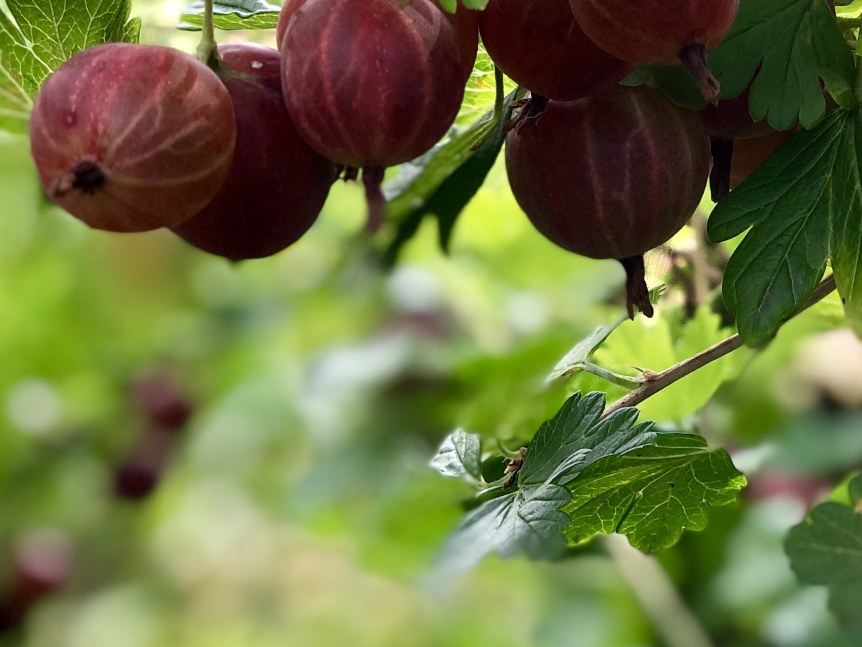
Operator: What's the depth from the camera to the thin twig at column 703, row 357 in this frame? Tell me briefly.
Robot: Depth: 20 cm.
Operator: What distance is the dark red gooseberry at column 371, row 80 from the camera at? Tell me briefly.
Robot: Roughly 16 cm.
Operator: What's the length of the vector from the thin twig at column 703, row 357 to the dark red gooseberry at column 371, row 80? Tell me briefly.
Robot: Roughly 6 cm in a straight line.
